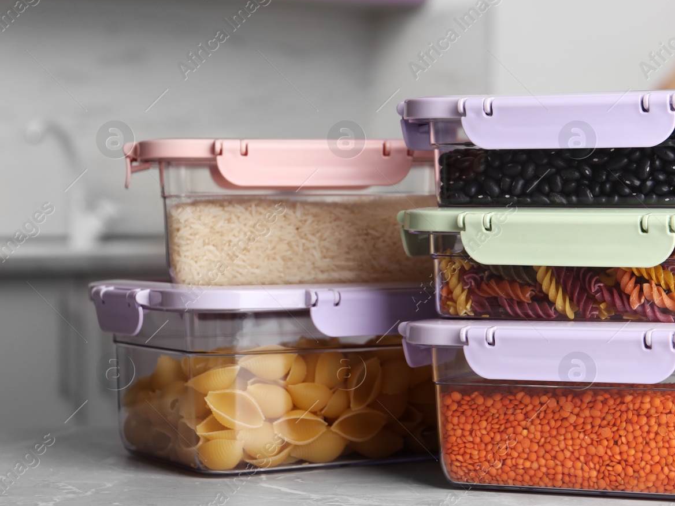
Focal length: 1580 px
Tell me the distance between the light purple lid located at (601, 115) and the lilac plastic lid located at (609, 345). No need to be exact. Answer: The 3D distance between the light purple lid located at (601, 115) and the lilac plastic lid located at (609, 345) comes to 4 inches.
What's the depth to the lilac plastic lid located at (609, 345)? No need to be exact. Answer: The distance between the lens and the lilac plastic lid located at (609, 345) is 31 inches.
